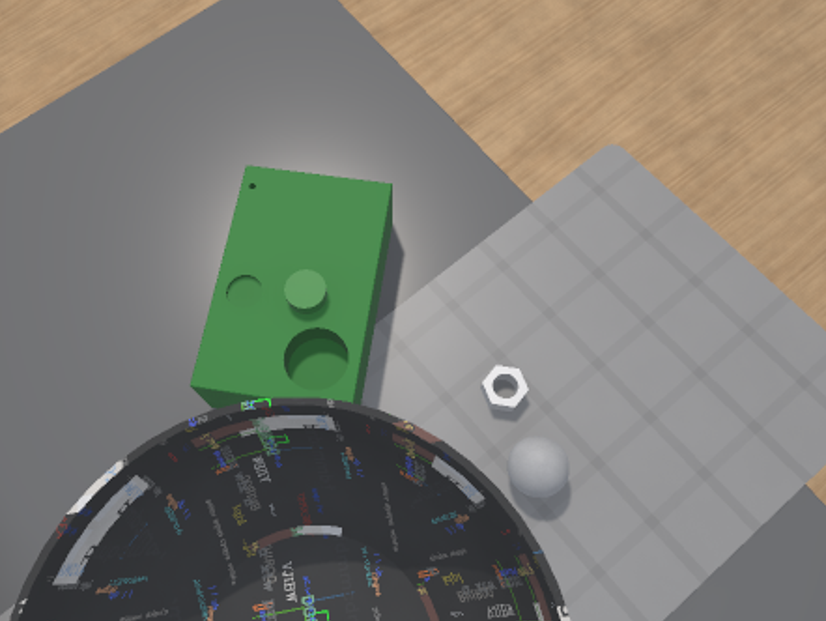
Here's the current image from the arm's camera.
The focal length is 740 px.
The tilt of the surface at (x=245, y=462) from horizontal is 68 degrees.
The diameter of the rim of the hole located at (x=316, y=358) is 0.04 metres.
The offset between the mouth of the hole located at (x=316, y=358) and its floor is 0.02 metres.
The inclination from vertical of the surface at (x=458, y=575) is 35 degrees.
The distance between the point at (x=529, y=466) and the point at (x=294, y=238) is 0.20 metres.
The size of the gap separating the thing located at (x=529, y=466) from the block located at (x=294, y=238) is 0.10 metres.
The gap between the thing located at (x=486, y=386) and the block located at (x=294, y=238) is 0.08 metres.
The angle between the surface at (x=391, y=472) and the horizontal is 67 degrees.
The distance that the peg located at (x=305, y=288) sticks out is 0.01 metres.
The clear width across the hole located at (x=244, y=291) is 0.02 metres.
